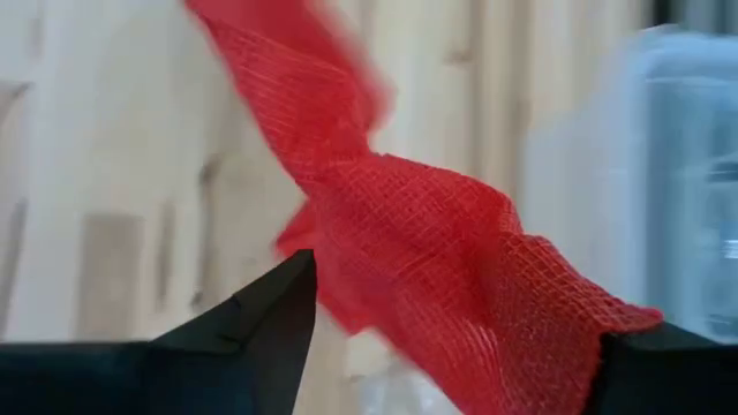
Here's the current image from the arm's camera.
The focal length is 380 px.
[request] whats the distance gripper tips -> the red fabric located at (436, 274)
(in m) Answer in JSON.
[reply] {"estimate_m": 0.010}
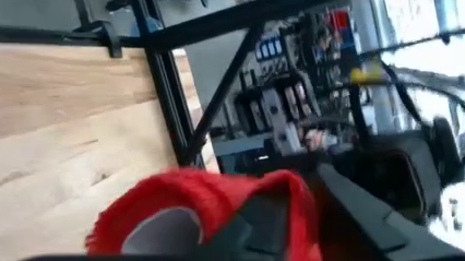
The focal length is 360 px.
[request] whats the distance gripper tips -> the red fabric located at (216, 203)
(in m) Answer in JSON.
[reply] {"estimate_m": 0.025}
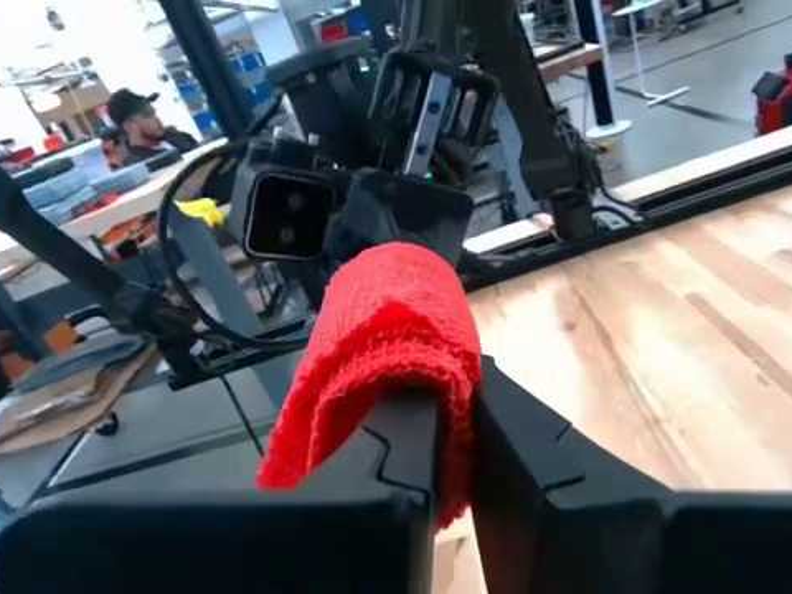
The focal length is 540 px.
[request] whats the distance gripper tips -> the red fabric located at (395, 332)
(in m) Answer in JSON.
[reply] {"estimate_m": 0.020}
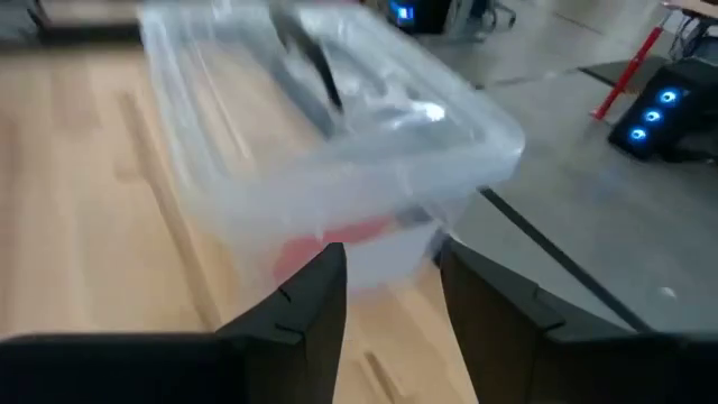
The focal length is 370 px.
[request] whats the distance gripper tips -> the dark handle
(in m) Answer in JSON.
[reply] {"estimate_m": 0.208}
